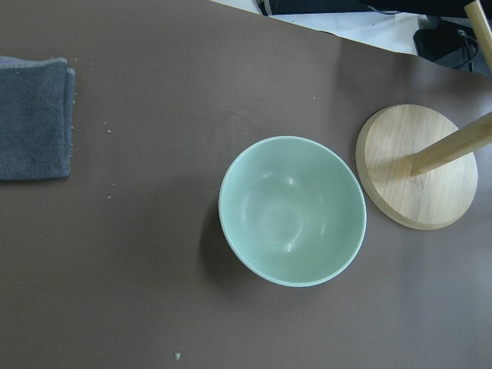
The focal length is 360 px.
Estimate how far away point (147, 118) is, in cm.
36.9
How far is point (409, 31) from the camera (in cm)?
61.2
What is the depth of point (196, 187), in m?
0.358
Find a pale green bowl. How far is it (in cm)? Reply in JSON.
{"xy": [292, 211], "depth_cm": 35.7}
